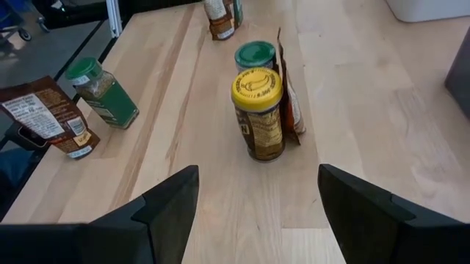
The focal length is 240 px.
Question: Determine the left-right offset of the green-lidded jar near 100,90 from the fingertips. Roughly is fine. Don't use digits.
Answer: left eight inches

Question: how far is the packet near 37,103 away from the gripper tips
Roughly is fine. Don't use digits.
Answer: thirteen inches

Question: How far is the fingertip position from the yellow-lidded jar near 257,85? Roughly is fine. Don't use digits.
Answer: five inches

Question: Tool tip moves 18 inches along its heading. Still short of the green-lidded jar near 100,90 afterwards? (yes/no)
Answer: no

